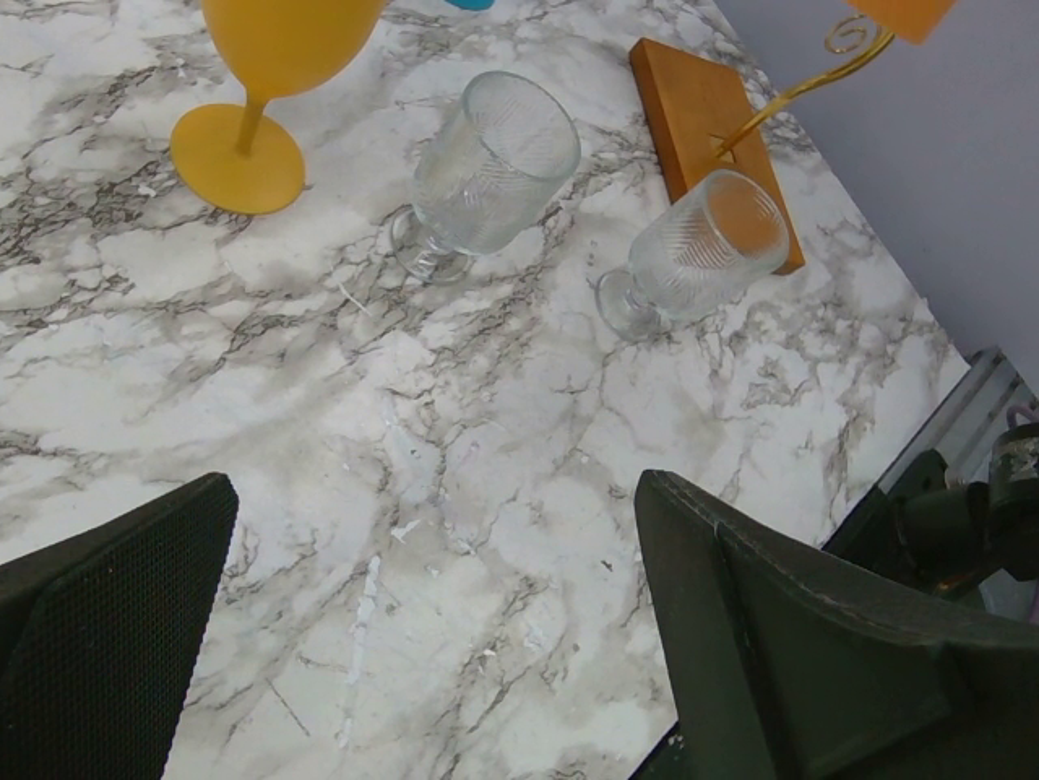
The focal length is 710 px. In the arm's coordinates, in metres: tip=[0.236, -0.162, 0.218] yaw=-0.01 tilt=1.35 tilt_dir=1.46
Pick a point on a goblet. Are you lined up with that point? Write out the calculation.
Goblet: pixel (286, 41)
Going straight down, the gripper lands at: (252, 623)
Offset right in the image ≈ -0.037 m (measured parallel to the ground, though from here the point appears right of the landing spot)
Offset up in the image ≈ 0.210 m
Image right, in the arm's axes = (cos(yaw), sin(yaw)) = (cos(-0.01), sin(-0.01)) = (1.000, -0.010)
Image up, in the arm's axes = (-sin(yaw), cos(yaw)) = (0.010, 1.000)
Move = offset right × image right + offset up × image up = -0.037 × (1.000, -0.010) + 0.210 × (0.010, 1.000) = (-0.035, 0.210) m
Target = tip + move = (0.236, -0.162) + (-0.035, 0.210) = (0.201, 0.048) m
Length of the move = √((-0.035)² + 0.210²) = 0.213 m
Lined up (within 0.02 m)? 0.213 ≥ 0.02, so no
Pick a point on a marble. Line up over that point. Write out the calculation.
Marble: pixel (62, 340)
Going straight down, the gripper lands at: (252, 623)
Offset right in the image ≈ -0.103 m
Offset up in the image ≈ 0.118 m
Image right, in the arm's axes = (cos(yaw), sin(yaw)) = (cos(-0.01), sin(-0.01)) = (1.000, -0.010)
Image up, in the arm's axes = (-sin(yaw), cos(yaw)) = (0.010, 1.000)
Move = offset right × image right + offset up × image up = -0.103 × (1.000, -0.010) + 0.118 × (0.010, 1.000) = (-0.102, 0.119) m
Target = tip + move = (0.236, -0.162) + (-0.102, 0.119) = (0.134, -0.043) m
Length of the move = √((-0.102)² + 0.119²) = 0.157 m
Lined up to begin with (within 0.02 m)? 0.157 ≥ 0.02, so no
